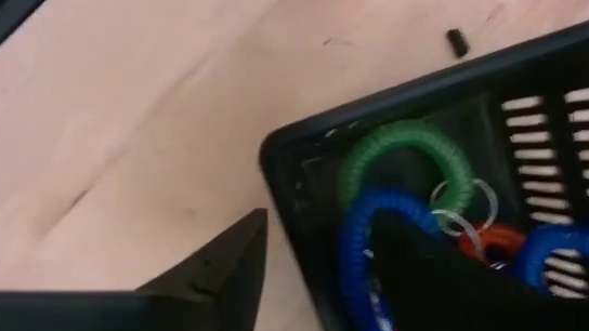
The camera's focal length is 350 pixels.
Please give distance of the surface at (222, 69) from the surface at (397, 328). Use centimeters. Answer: Around 10.7 centimeters.
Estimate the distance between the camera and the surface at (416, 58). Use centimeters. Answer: Around 14.5 centimeters.
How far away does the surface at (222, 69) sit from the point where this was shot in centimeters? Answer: Around 13.6 centimeters.
